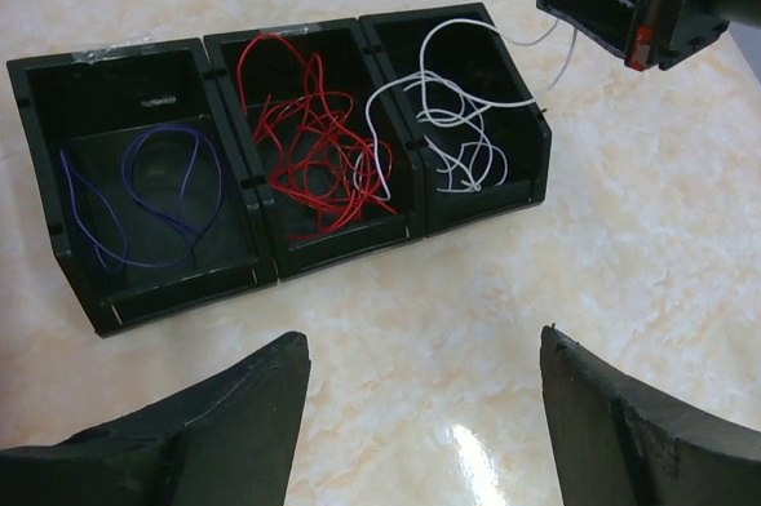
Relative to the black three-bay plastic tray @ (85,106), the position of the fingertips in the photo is lower.
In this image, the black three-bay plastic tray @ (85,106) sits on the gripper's left.
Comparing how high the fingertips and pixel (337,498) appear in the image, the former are higher.
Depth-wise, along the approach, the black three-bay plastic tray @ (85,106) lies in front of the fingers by 24.6 centimetres.
